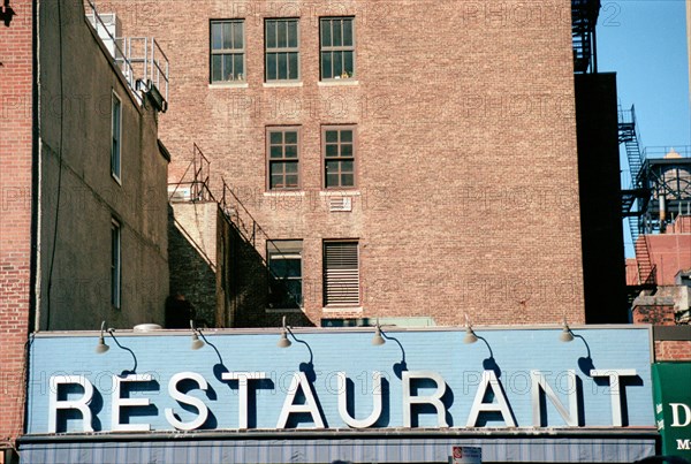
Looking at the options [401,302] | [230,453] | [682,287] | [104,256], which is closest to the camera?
[230,453]

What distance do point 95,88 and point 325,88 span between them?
42.0ft

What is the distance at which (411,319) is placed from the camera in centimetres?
3250

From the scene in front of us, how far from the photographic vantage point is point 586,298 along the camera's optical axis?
39.5 metres

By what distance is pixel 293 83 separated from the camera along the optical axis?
3512 centimetres

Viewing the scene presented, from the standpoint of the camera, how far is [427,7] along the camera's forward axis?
1389 inches

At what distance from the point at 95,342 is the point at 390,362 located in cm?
511

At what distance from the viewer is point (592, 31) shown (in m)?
44.2

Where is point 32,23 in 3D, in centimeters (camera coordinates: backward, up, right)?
(-1962, 360, -539)

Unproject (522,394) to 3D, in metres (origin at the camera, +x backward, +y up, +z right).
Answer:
(-19.53, -2.79, 3.04)

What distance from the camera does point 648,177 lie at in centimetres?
5972

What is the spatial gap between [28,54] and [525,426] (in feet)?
34.9

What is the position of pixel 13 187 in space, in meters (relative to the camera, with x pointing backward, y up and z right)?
(-19.20, 0.76, -5.61)

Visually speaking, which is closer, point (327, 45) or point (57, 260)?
point (57, 260)

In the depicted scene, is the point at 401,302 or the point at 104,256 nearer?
the point at 104,256

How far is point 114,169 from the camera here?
24688 mm

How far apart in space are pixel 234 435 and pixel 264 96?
57.9 feet

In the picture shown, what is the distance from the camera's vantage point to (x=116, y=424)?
19219 millimetres

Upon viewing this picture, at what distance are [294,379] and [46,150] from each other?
5864 millimetres

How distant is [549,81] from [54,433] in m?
20.9

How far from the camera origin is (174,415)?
19.4 m

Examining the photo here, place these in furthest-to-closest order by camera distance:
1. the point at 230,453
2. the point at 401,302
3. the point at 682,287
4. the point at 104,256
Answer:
the point at 682,287 → the point at 401,302 → the point at 104,256 → the point at 230,453

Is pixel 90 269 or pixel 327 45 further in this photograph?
pixel 327 45
